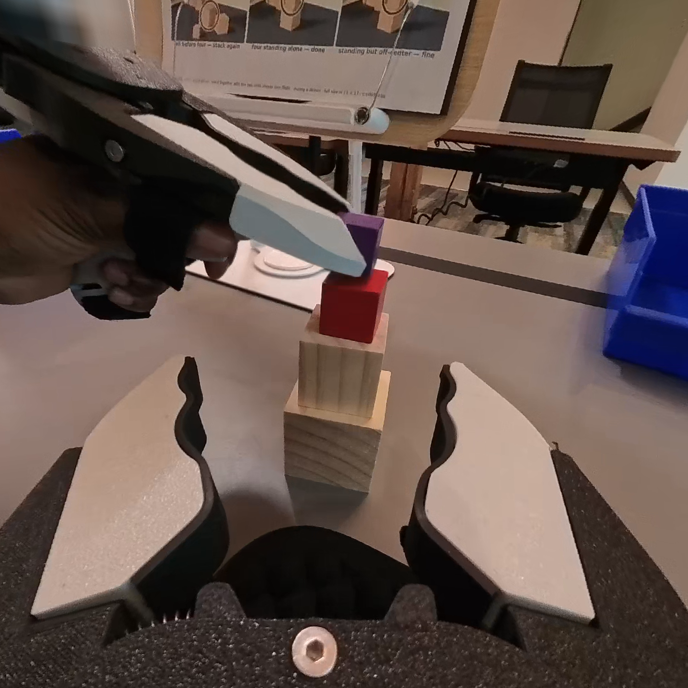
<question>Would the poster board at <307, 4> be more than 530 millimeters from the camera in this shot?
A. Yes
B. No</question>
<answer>B. No</answer>
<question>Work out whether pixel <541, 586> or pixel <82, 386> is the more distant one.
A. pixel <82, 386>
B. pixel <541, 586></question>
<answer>A. pixel <82, 386></answer>
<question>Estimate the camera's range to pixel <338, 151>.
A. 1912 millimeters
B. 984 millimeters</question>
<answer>A. 1912 millimeters</answer>
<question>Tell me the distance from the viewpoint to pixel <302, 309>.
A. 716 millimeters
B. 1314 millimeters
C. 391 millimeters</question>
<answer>C. 391 millimeters</answer>
